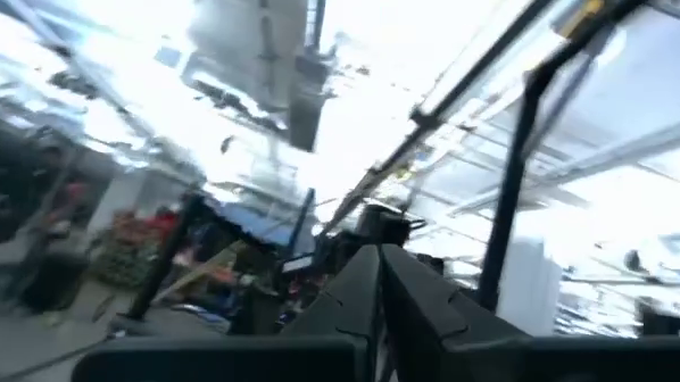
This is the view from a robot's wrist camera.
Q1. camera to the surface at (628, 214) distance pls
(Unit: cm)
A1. 292.3 centimeters

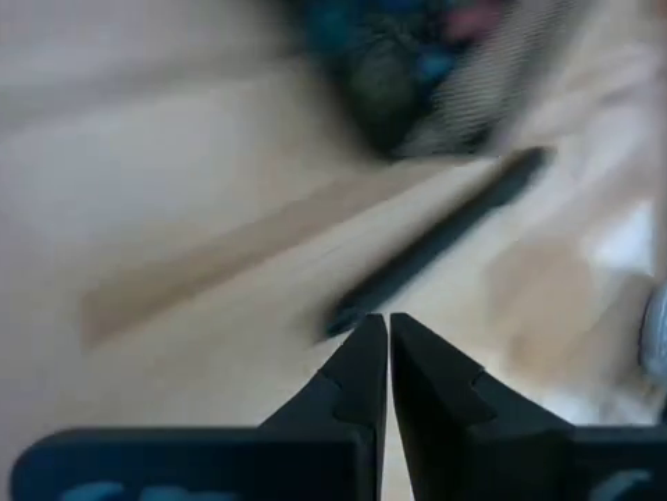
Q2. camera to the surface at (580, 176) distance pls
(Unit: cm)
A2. 24.9 centimeters

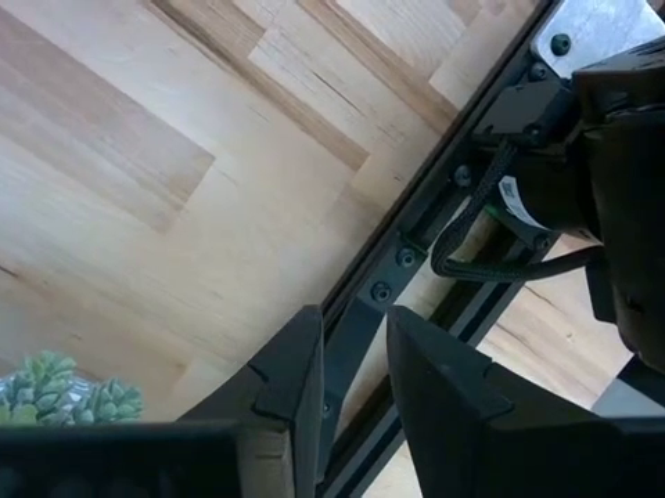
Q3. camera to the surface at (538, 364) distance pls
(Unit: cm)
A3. 27.2 centimeters

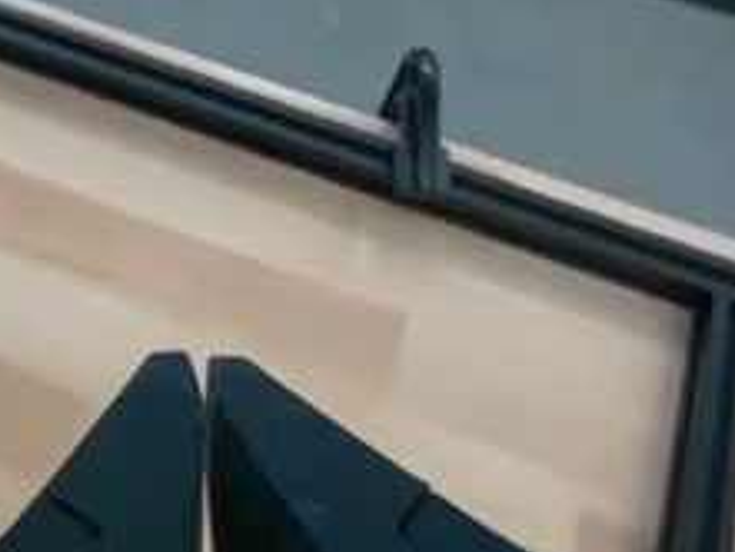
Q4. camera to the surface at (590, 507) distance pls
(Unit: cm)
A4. 47.3 centimeters

